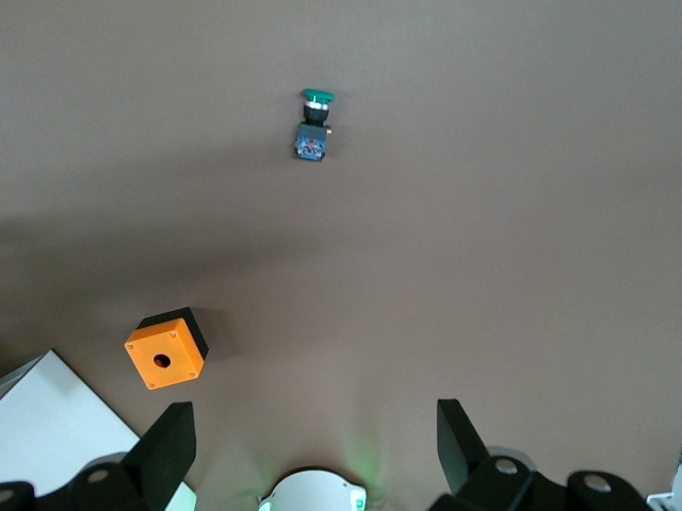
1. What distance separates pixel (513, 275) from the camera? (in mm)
601 mm
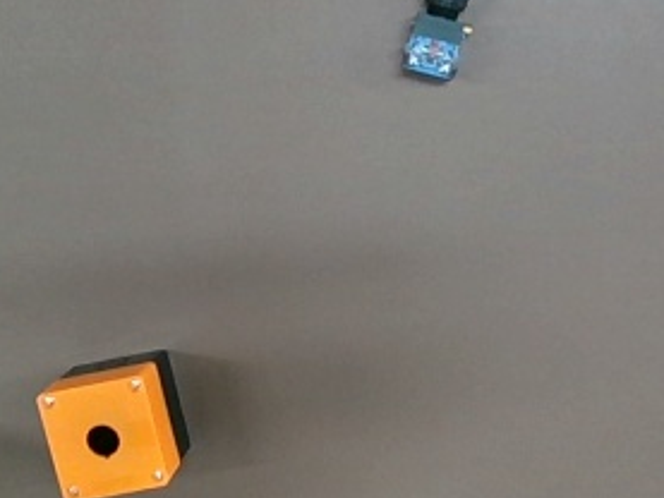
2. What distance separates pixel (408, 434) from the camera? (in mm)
687 mm
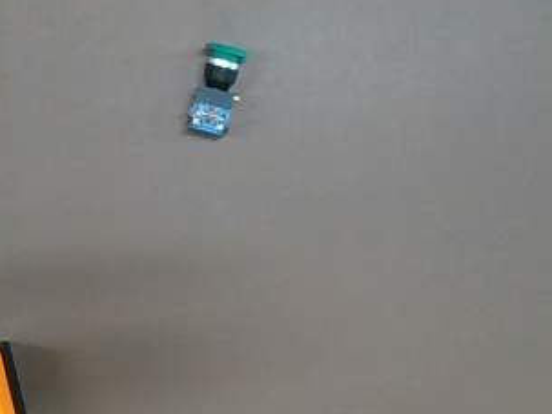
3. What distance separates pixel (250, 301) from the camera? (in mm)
670 mm
